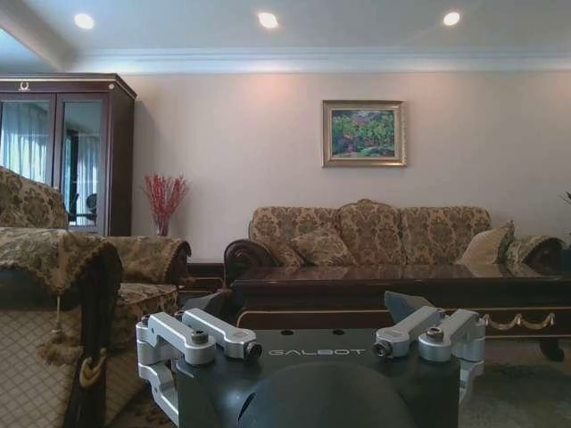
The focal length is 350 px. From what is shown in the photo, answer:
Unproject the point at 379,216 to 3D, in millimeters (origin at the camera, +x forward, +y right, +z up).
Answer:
(3068, 799, 30)

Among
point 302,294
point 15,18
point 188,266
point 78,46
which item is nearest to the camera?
point 302,294

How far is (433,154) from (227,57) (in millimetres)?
2225

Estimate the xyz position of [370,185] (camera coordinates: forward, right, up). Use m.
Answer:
(3.379, 0.794, 0.333)

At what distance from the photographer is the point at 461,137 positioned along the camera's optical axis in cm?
342.4

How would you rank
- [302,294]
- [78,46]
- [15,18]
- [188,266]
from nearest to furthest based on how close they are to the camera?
[302,294], [188,266], [15,18], [78,46]

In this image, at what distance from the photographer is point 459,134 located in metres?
3.43

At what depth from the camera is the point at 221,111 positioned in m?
3.42

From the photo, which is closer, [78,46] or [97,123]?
[97,123]

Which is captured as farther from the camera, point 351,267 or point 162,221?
point 162,221

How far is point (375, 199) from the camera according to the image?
11.046ft

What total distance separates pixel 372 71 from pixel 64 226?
3001 mm

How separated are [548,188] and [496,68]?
1294 mm

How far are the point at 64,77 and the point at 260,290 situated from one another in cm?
292.0

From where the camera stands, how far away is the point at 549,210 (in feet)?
11.04

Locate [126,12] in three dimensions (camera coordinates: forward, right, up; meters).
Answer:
(2.886, -1.341, 1.718)

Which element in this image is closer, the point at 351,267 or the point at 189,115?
the point at 351,267

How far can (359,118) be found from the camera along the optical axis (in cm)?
341.0

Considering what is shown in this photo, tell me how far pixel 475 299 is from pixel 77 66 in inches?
156.12

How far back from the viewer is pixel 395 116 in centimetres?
341.4

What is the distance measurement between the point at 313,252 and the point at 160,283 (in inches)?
51.43

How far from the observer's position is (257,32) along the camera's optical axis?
125.15 inches

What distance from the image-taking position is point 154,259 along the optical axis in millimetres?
1752
